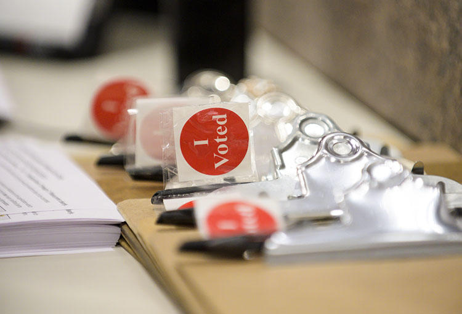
Check the length of the red 'i voted' sticker located at <238, 220>. [centimetres] Reply in plain English.
3.9 cm or so.
I'd like the distance from the camera to the plastic sticker packaging located at <207, 145>. [centimetres] Reply in plain English.
Close to 51.1 cm.
Check whether the plastic sticker packaging located at <207, 145> measures more than 10 cm from side to side.
No
What's the camera's distance to the black pen located at <287, 216> (centimetres)? Reply in plain English.
It's about 45.6 cm away.
Taking depth into account, what's the distance between the plastic sticker packaging located at <207, 145> and the black pen located at <287, 216> (centimetres)? Reply in plain English.
Best guess: 7.8 cm.
